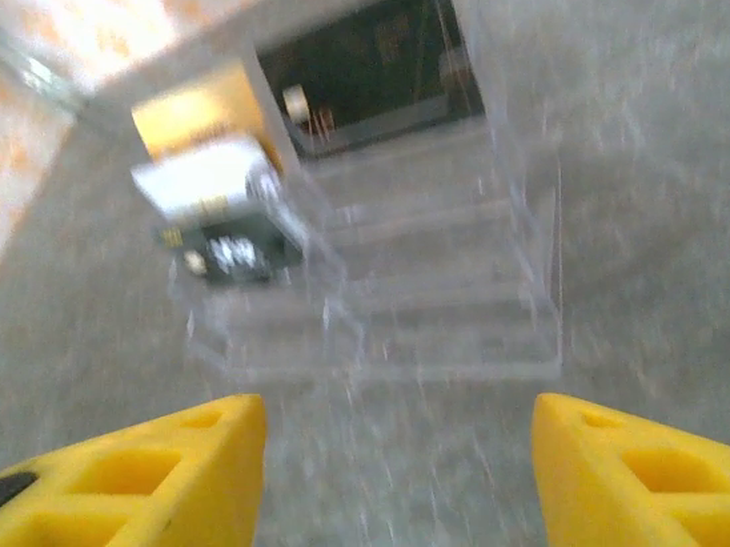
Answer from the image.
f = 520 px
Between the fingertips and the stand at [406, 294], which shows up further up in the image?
the stand at [406, 294]
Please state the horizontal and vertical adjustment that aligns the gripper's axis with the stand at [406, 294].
right: 4 millimeters; down: 73 millimeters
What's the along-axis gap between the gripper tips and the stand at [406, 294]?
around 149 millimeters
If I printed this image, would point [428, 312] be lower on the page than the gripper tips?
no
